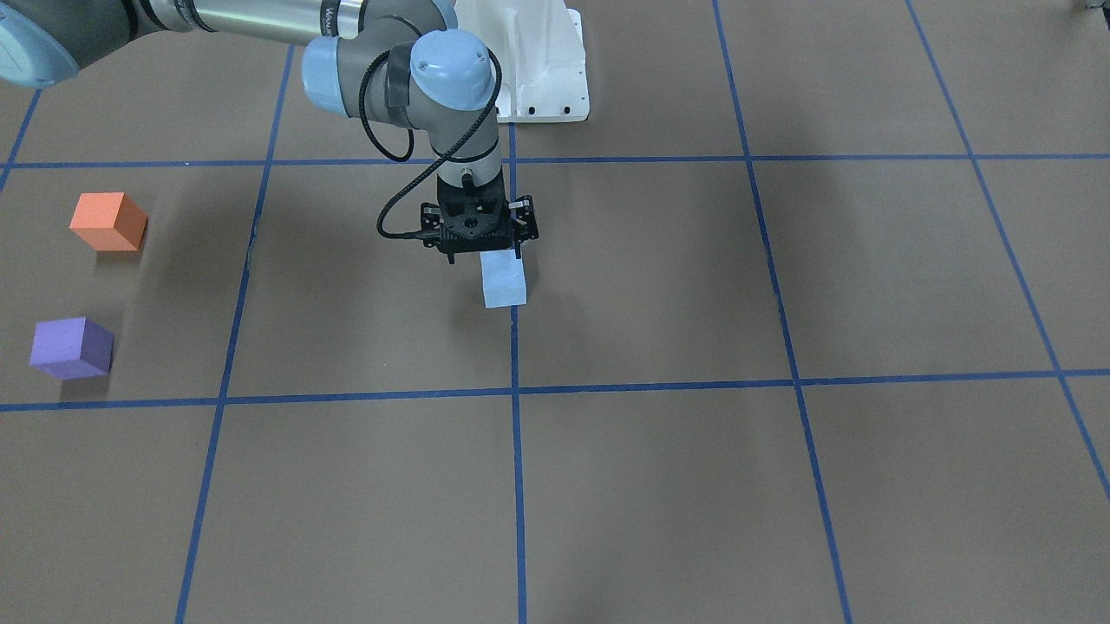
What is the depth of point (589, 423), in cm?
81.9
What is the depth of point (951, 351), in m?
0.890
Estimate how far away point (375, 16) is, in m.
0.669
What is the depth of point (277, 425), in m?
0.798
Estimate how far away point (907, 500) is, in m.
0.795
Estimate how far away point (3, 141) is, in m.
0.964
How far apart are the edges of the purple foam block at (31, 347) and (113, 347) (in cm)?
8.4
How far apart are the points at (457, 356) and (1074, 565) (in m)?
0.857
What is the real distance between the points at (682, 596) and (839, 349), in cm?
42.2
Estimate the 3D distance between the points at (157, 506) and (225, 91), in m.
0.686
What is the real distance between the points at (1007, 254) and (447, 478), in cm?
94.3
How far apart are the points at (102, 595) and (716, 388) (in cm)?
81.1
